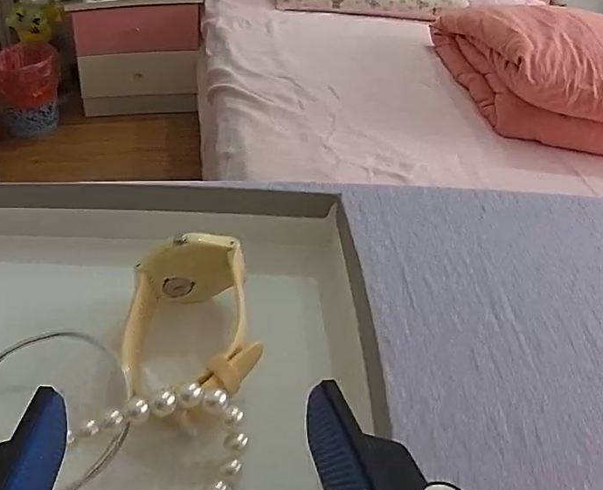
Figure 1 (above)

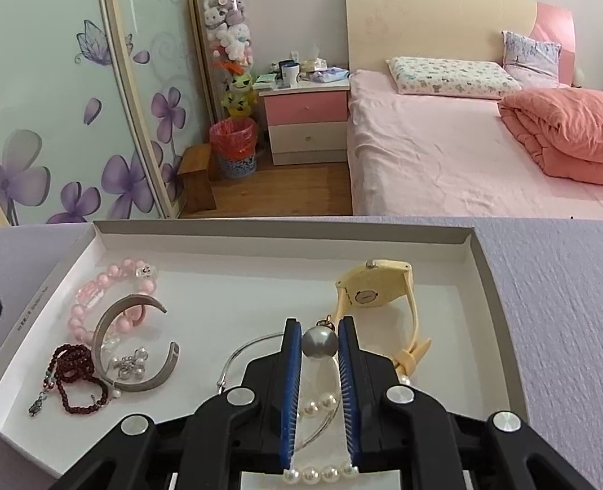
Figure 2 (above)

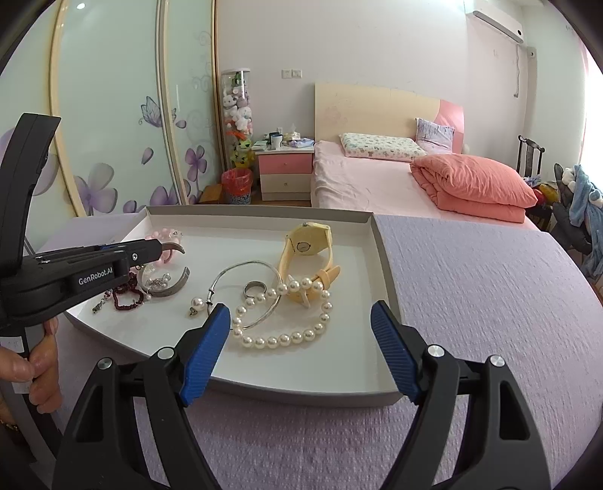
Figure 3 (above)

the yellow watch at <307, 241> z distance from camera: 23.9 cm
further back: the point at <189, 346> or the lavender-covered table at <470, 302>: the lavender-covered table at <470, 302>
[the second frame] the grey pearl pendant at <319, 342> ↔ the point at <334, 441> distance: 7.9 cm
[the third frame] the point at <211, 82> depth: 155.9 cm
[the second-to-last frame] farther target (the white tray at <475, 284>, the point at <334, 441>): the white tray at <475, 284>
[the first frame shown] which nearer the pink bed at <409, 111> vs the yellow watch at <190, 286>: the yellow watch
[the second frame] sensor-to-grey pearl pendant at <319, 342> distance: 11.8 cm
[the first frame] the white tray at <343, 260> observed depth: 25.5 cm
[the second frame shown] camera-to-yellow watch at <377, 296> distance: 21.4 cm
